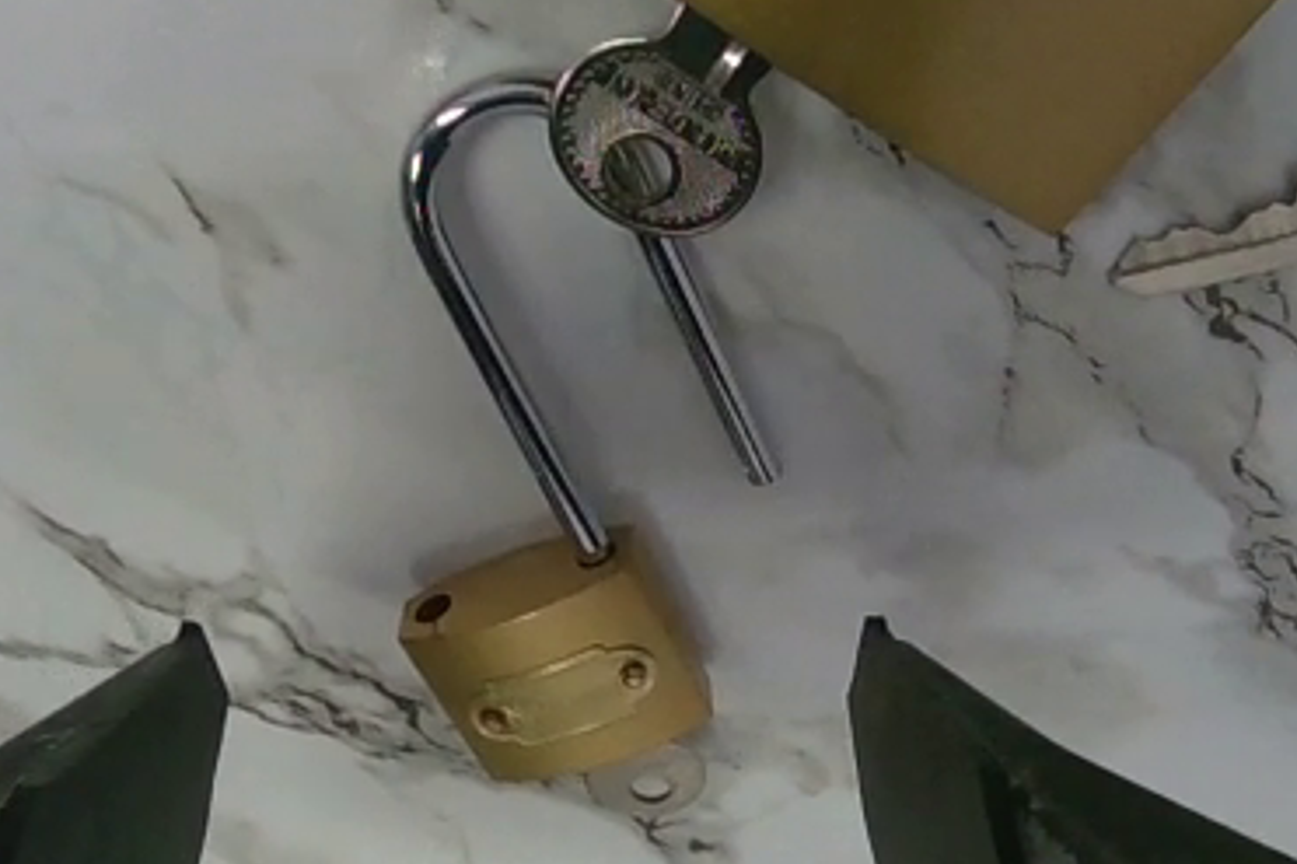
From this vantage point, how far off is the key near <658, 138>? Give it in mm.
124 mm
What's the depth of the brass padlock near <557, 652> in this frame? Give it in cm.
15.8 cm
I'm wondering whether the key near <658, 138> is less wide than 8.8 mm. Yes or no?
no
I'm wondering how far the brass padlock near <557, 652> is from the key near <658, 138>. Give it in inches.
2.4 in
